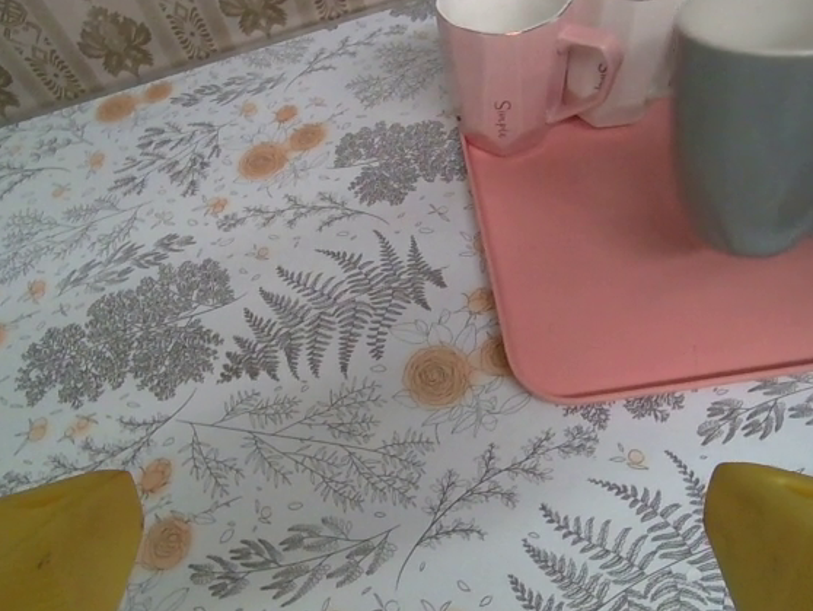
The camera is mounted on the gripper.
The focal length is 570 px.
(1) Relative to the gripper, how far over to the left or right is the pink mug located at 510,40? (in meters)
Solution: 0.054 meters to the right
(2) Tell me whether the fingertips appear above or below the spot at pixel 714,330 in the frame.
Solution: below
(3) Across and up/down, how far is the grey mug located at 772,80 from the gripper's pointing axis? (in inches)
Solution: 5.4 inches to the right and 1.9 inches up
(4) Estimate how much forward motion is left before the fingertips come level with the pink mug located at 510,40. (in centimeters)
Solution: approximately 28.1 centimeters
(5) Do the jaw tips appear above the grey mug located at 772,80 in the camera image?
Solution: no
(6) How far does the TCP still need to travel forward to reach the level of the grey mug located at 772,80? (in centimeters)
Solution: approximately 15.9 centimeters
